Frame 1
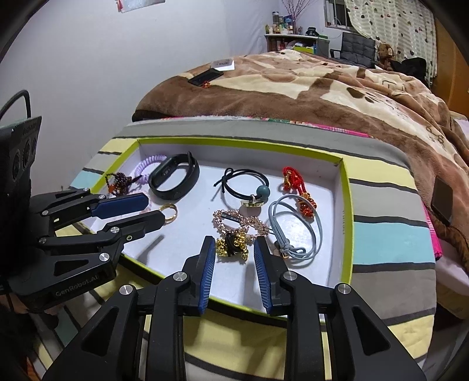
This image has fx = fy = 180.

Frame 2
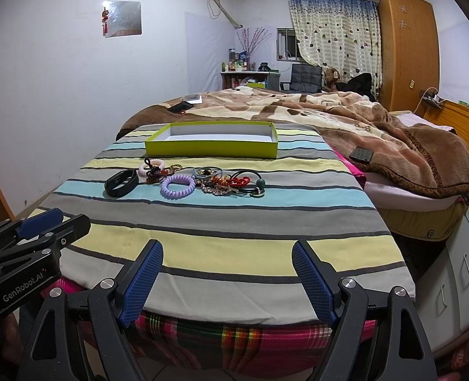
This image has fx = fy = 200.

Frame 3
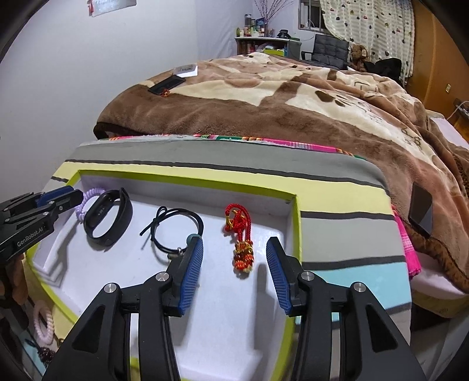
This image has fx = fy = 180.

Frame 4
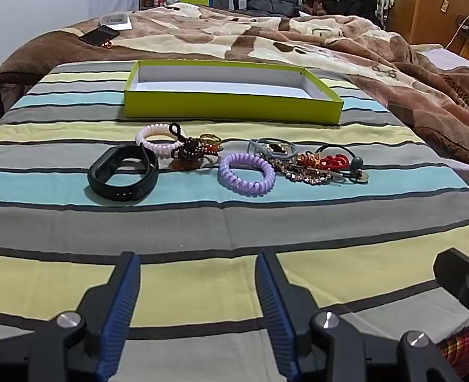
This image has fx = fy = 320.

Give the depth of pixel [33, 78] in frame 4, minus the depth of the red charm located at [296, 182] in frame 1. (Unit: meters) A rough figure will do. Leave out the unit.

0.56

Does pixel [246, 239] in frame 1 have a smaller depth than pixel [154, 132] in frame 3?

yes

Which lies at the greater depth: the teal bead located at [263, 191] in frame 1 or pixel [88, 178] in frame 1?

pixel [88, 178] in frame 1

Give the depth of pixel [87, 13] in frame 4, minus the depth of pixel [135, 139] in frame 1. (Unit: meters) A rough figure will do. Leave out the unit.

1.47

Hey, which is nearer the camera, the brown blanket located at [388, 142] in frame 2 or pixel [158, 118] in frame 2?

brown blanket located at [388, 142] in frame 2

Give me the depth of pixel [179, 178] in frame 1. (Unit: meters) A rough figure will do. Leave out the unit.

0.21

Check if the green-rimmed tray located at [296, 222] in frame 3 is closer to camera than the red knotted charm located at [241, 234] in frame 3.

yes

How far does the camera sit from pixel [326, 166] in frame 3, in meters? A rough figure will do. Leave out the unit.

0.20

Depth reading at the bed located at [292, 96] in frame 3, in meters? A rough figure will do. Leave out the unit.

0.52

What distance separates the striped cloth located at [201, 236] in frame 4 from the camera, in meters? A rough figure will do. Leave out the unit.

0.21

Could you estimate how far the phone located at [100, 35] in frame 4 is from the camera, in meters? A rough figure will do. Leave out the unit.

0.89

